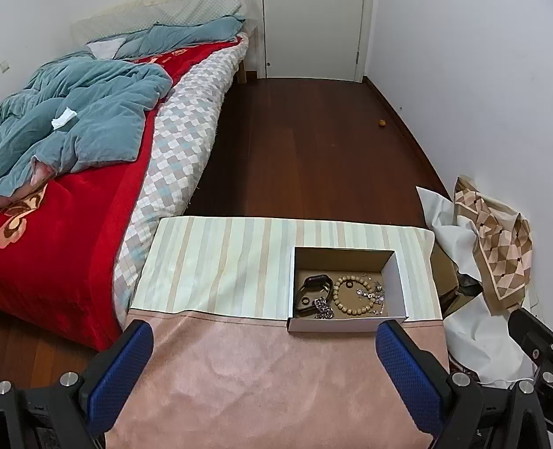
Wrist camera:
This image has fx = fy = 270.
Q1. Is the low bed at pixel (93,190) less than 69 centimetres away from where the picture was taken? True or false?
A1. true

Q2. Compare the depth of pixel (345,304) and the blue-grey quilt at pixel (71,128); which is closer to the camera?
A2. Pixel (345,304) sits closer.

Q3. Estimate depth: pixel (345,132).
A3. That's 156.2 centimetres.

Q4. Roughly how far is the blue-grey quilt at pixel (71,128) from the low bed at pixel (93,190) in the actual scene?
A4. Best guess: 27.4 centimetres.

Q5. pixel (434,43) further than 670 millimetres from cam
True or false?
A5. true

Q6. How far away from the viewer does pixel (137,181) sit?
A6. I'd say 56.6 centimetres.

